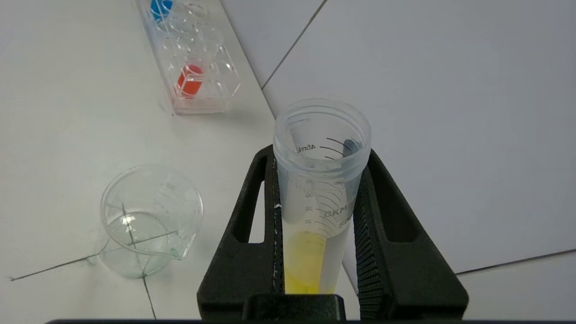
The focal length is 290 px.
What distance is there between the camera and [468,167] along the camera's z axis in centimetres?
31.3

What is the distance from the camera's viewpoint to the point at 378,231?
3.30 inches

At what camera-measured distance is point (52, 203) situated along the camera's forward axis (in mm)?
289

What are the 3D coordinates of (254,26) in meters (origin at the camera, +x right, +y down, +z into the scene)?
(-0.067, -0.261, 0.548)

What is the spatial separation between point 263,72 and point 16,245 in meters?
0.43

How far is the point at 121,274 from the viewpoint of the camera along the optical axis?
29.2cm

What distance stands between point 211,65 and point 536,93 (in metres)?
0.36

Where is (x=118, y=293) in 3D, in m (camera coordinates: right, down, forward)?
(-0.168, 0.125, 0.284)

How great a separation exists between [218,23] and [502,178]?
54.3cm

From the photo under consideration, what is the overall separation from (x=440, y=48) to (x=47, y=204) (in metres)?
0.44

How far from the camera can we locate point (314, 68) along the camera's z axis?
456mm

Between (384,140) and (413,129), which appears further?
(384,140)

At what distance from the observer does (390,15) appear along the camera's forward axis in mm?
354

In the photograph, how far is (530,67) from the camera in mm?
264

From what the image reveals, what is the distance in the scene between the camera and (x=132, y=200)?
0.29 m

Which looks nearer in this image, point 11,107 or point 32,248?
point 32,248

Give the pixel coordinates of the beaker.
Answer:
(150, 221)

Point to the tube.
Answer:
(319, 189)
